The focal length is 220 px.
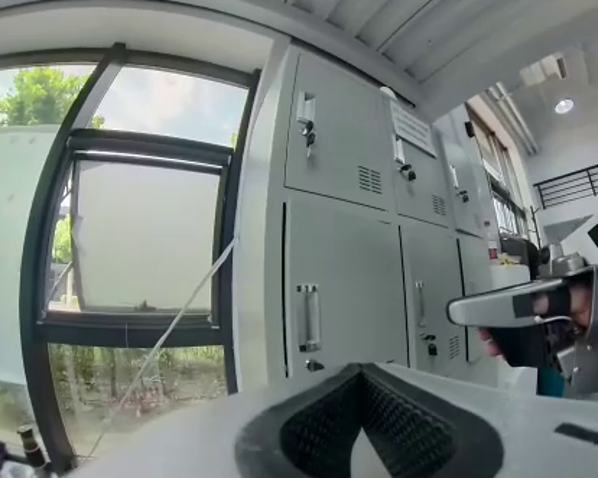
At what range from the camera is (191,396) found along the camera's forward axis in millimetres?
921

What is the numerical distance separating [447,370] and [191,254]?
45.21 inches

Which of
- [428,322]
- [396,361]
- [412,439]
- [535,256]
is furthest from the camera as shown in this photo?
[535,256]

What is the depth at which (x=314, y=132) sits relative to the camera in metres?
0.467

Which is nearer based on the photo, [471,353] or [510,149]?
[471,353]

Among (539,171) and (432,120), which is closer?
(432,120)

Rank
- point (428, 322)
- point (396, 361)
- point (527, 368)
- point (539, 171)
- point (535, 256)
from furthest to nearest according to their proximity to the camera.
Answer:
point (539, 171) → point (535, 256) → point (527, 368) → point (428, 322) → point (396, 361)

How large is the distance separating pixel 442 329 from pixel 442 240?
269 mm

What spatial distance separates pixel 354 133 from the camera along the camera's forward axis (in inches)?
20.35

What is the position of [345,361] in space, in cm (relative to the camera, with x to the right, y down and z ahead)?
(7.7, 22.6, 35.7)

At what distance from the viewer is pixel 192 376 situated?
936 millimetres

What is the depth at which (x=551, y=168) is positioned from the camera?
3409 mm

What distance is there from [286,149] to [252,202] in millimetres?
179

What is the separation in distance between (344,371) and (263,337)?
0.883 feet

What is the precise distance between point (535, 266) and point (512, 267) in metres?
1.632

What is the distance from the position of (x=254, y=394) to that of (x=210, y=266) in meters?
1.087

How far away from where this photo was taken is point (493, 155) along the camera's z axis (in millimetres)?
3400

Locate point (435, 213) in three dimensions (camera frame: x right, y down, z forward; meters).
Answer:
(0.410, -0.088, 0.579)

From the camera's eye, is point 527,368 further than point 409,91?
No

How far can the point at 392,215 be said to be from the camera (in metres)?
0.498

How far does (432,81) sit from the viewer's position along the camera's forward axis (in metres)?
1.391

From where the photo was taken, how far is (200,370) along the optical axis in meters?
0.939

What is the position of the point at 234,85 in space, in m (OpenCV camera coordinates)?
(-0.472, -1.014, 1.352)
